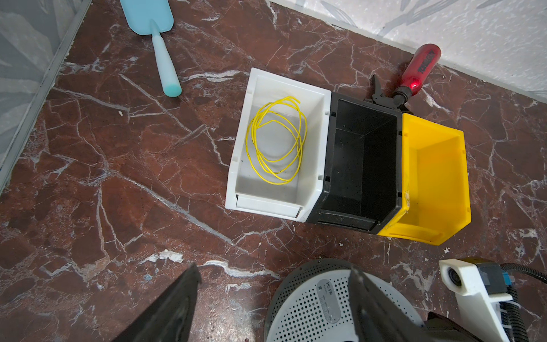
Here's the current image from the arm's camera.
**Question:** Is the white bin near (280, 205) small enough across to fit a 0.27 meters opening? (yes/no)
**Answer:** yes

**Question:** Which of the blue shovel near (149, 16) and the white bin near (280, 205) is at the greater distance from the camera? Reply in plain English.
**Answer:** In terms of distance to the camera, between the blue shovel near (149, 16) and the white bin near (280, 205) the larger belongs to the blue shovel.

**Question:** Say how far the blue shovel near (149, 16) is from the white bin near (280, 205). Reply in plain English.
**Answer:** The Euclidean distance from the blue shovel near (149, 16) to the white bin near (280, 205) measures 36 centimeters.

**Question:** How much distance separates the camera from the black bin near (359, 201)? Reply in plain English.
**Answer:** The depth of the black bin near (359, 201) is 34 centimeters.

